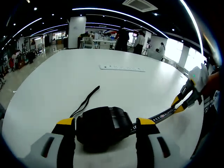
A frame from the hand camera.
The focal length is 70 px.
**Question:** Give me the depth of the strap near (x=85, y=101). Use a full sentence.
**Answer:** The strap near (x=85, y=101) has a depth from the camera of 191 mm.

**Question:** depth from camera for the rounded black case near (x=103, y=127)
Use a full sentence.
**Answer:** Seen from the camera, the rounded black case near (x=103, y=127) lies at a depth of 69 mm.

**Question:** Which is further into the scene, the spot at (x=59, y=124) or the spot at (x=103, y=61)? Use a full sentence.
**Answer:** Between the spot at (x=59, y=124) and the spot at (x=103, y=61), the one lying at greater depth is the spot at (x=103, y=61).

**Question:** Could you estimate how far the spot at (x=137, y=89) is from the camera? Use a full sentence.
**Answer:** The spot at (x=137, y=89) appears at a camera distance of 271 mm.

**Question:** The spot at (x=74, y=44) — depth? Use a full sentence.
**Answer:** The camera is separated from the spot at (x=74, y=44) by 4253 mm.

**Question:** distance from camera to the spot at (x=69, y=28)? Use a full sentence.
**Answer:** The spot at (x=69, y=28) lies at roughly 3477 mm from the camera.

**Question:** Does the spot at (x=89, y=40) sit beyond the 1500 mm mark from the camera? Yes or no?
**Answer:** yes

